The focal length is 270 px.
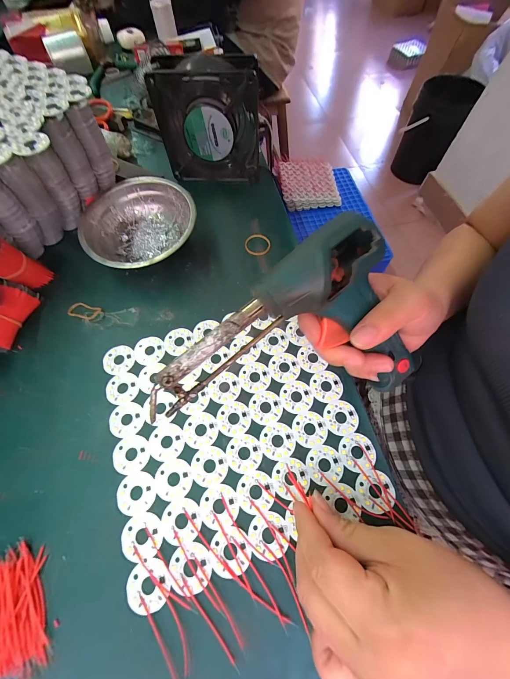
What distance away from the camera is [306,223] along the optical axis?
40.27 inches

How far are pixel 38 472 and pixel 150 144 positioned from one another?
18.37 inches

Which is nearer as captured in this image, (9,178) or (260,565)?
(260,565)

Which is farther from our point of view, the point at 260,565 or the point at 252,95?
the point at 252,95

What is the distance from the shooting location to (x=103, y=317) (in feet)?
0.959

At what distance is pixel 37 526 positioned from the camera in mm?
211

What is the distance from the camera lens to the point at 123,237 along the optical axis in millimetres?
337

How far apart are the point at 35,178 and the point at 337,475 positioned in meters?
0.417

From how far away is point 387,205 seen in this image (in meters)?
1.488

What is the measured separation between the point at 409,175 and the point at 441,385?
1722 millimetres

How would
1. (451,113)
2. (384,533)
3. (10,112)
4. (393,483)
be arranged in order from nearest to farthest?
(384,533)
(393,483)
(10,112)
(451,113)

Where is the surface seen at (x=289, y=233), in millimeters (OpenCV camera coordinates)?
(44, -134, 339)

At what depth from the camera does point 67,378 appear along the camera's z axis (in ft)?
0.869

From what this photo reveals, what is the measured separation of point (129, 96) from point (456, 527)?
30.56 inches

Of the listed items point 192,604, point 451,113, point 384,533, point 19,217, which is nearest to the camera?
point 384,533

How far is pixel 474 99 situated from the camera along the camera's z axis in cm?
117.0

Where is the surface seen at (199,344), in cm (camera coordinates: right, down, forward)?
(-3.6, 0.4, 17.2)

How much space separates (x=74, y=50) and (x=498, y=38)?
1878 mm

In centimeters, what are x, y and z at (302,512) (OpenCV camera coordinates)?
(3.1, 11.5, 17.8)

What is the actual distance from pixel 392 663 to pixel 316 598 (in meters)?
0.039

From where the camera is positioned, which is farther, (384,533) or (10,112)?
(10,112)

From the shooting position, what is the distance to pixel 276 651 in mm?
178

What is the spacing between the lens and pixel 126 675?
0.178 meters
